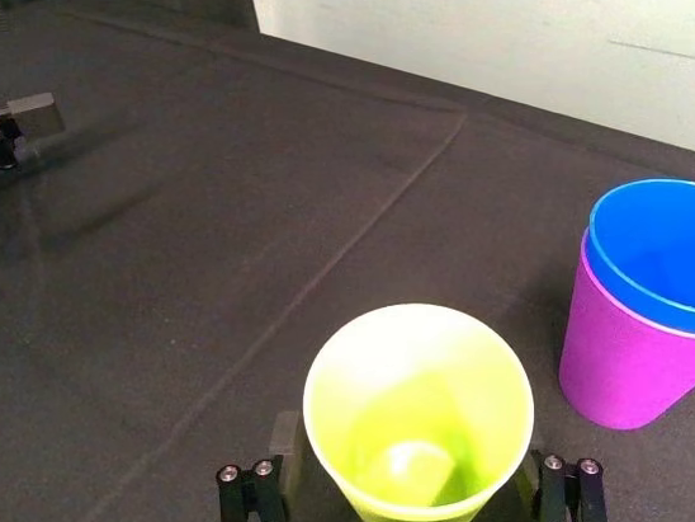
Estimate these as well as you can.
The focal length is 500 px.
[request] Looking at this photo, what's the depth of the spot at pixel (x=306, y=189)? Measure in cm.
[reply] 34
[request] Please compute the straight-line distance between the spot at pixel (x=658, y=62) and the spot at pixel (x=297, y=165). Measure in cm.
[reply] 45
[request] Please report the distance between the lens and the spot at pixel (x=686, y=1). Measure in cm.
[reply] 49
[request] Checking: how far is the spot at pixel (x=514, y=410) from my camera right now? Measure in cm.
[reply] 15
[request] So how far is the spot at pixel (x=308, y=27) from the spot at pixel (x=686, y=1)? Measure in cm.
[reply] 56
